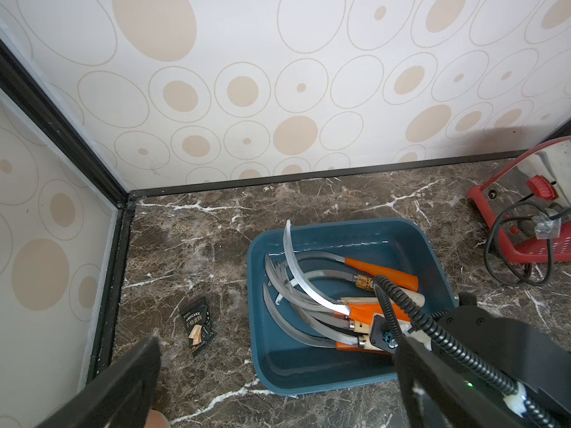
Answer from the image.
Question: Quick check: fingertips to the dark teal storage box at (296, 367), along the approach axis, how far? (Unit: centimetres) Round it.
Answer: Counting only the direction the gripper points, the dark teal storage box is ahead of the jaw tips by 19 cm.

Question: Quick check: fingertips to the small dark packet, along the approach axis, how far? (Unit: centimetres) Round it.
Answer: Counting only the direction the gripper points, the small dark packet is ahead of the jaw tips by 25 cm.

Question: Could you tell me the side and height adjustment to line the gripper up with the dark teal storage box? (Unit: centimetres) Round it.
Answer: The horizontal and vertical correction to target the dark teal storage box is 3 cm right and 31 cm down.

Question: What is the lateral distance, with direction, from the gripper tips to the small dark packet? (Unit: centimetres) Round it.
Answer: Laterally, the small dark packet lies away from the gripper tips by 15 cm left.

